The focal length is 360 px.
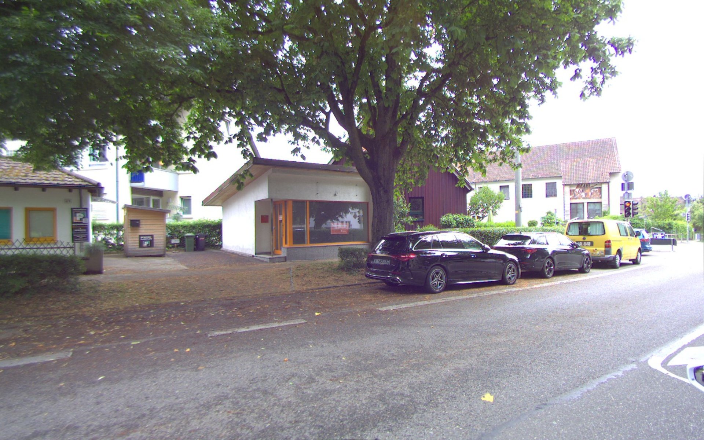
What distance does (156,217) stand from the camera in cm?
1650

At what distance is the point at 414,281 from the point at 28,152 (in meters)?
9.87

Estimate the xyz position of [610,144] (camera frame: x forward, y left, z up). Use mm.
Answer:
(53253, -37780, 11043)

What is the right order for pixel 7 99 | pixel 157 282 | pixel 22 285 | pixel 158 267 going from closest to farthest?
pixel 7 99 < pixel 22 285 < pixel 157 282 < pixel 158 267

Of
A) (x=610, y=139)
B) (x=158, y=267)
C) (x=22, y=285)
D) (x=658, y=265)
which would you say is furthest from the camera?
(x=610, y=139)

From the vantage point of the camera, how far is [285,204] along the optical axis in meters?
15.3

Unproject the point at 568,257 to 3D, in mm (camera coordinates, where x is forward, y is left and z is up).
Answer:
(12682, -7523, -1183)

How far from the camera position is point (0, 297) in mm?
6420

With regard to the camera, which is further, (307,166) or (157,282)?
(307,166)

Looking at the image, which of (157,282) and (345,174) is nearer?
(157,282)

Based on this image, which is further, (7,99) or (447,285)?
(447,285)

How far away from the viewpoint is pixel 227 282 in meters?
9.47

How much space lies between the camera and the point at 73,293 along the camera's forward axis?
708 centimetres

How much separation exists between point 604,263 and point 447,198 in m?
8.64

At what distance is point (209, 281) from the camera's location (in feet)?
30.8

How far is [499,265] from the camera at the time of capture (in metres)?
9.82

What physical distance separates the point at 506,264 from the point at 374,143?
526 cm

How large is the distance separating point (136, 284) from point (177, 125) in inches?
195

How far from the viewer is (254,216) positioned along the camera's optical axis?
52.5ft

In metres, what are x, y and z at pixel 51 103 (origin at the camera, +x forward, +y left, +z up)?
(7.27, 6.11, 2.30)

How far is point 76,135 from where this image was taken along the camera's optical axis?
9.49 metres

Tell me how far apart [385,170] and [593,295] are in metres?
6.37

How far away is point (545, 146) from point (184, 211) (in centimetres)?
5653
